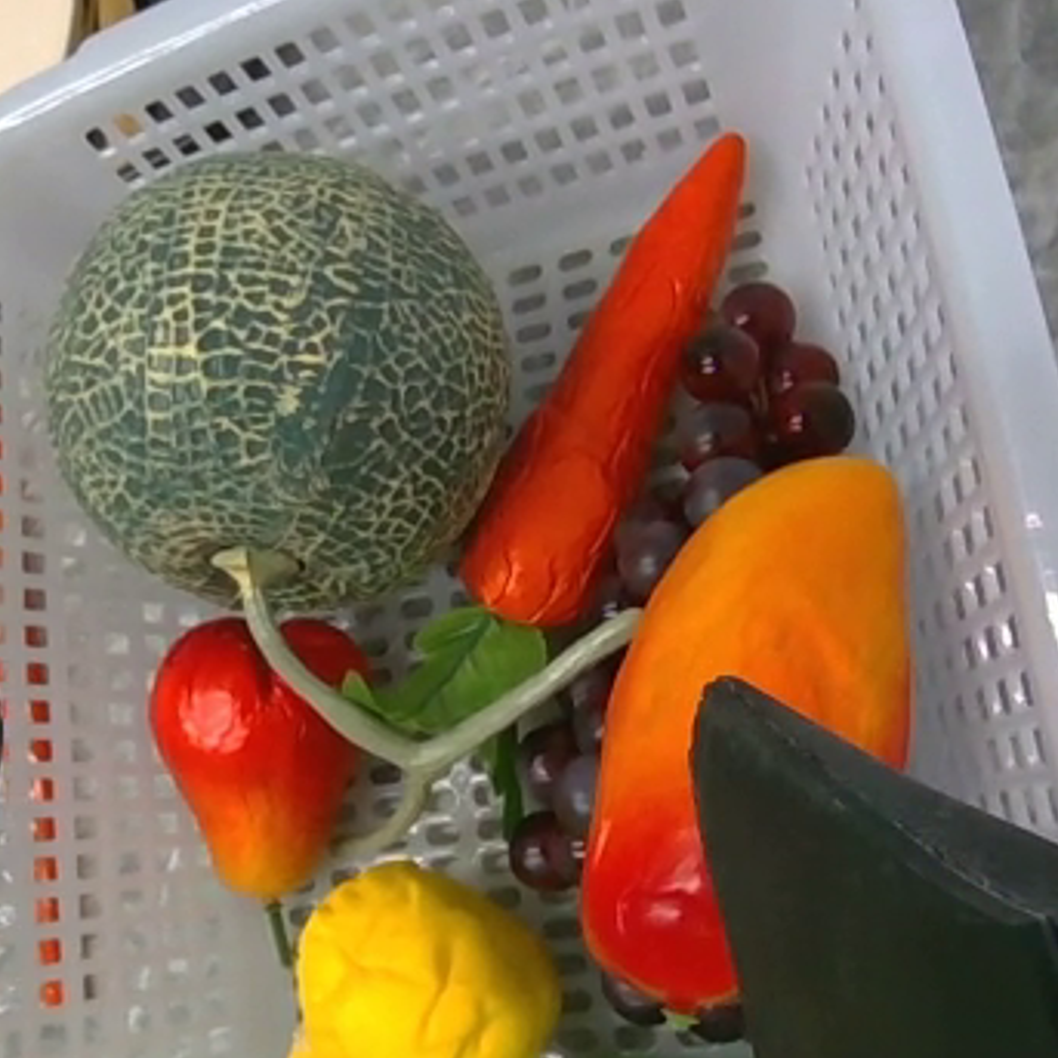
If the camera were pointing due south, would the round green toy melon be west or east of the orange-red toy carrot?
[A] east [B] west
A
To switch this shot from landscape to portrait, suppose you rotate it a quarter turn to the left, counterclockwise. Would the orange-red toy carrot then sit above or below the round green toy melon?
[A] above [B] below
A
